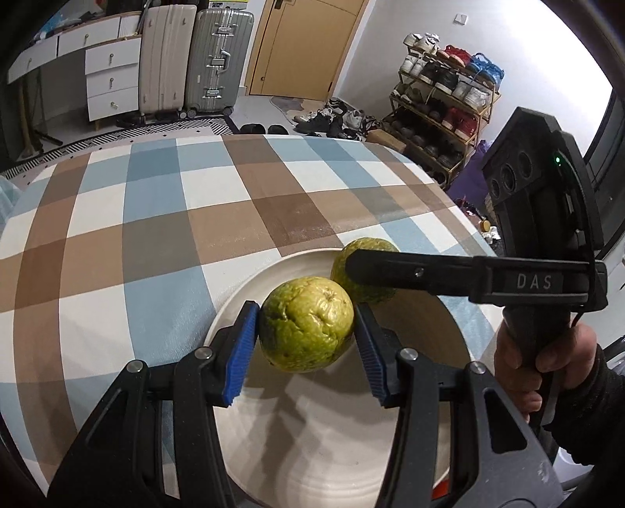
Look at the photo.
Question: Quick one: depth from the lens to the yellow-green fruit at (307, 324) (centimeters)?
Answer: 9.9cm

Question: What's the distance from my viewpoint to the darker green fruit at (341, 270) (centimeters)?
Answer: 14.6cm

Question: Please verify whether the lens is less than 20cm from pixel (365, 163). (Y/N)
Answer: N

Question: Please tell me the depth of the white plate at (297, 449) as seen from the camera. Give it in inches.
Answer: 4.0in

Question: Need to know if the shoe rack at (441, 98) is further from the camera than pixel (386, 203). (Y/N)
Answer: Y

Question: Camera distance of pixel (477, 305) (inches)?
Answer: 9.0in

